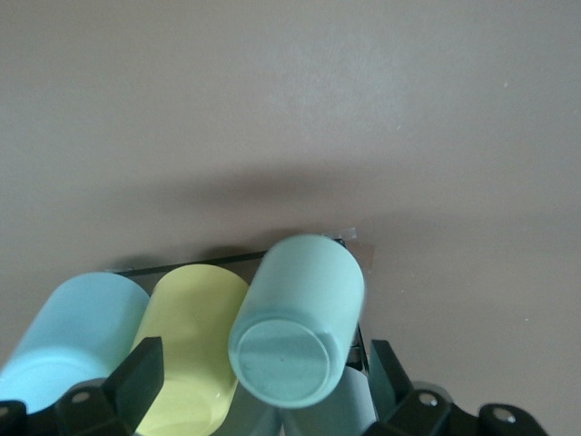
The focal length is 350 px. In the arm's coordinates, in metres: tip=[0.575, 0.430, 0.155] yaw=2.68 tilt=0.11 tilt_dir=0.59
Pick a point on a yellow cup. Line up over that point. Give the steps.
Yellow cup: pixel (191, 344)
Going straight down, the gripper lands at: (271, 335)
Offset right in the image ≈ -0.044 m
Offset up in the image ≈ -0.010 m
Image right, in the arm's axes = (cos(yaw), sin(yaw)) = (cos(2.68), sin(2.68)) = (-0.895, 0.445)
Image up, in the arm's axes = (-sin(yaw), cos(yaw)) = (-0.445, -0.895)
Move = offset right · image right + offset up · image up = -0.044 · (-0.895, 0.445) + (-0.010) · (-0.445, -0.895) = (0.044, -0.011) m
Goal = tip + move = (0.575, 0.430) + (0.044, -0.011) = (0.619, 0.419) m
Length of the move = √(0.044² + (-0.011)²) = 0.045 m
Lined up already (within 0.02 m)? 0.045 ≥ 0.02, so no
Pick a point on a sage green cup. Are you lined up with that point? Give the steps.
Sage green cup: pixel (300, 319)
Going straight down, the gripper lands at: (271, 335)
Offset right in the image ≈ 0.013 m
Offset up in the image ≈ 0.009 m
Image right, in the arm's axes = (cos(yaw), sin(yaw)) = (cos(2.68), sin(2.68)) = (-0.895, 0.445)
Image up, in the arm's axes = (-sin(yaw), cos(yaw)) = (-0.445, -0.895)
Move = offset right · image right + offset up · image up = 0.013 · (-0.895, 0.445) + 0.009 · (-0.445, -0.895) = (-0.016, -0.002) m
Goal = tip + move = (0.575, 0.430) + (-0.016, -0.002) = (0.559, 0.428) m
Length of the move = √((-0.016)² + (-0.002)²) = 0.016 m
Lined up (within 0.02 m)? 0.016 < 0.02, so yes
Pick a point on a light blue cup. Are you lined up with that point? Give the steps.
Light blue cup: pixel (73, 327)
Going straight down, the gripper lands at: (271, 335)
Offset right in the image ≈ -0.112 m
Offset up in the image ≈ -0.004 m
Image right, in the arm's axes = (cos(yaw), sin(yaw)) = (cos(2.68), sin(2.68)) = (-0.895, 0.445)
Image up, in the arm's axes = (-sin(yaw), cos(yaw)) = (-0.445, -0.895)
Move = offset right · image right + offset up · image up = -0.112 · (-0.895, 0.445) + (-0.004) · (-0.445, -0.895) = (0.102, -0.046) m
Goal = tip + move = (0.575, 0.430) + (0.102, -0.046) = (0.677, 0.384) m
Length of the move = √(0.102² + (-0.046)²) = 0.112 m
Lined up (within 0.02 m)? 0.112 ≥ 0.02, so no
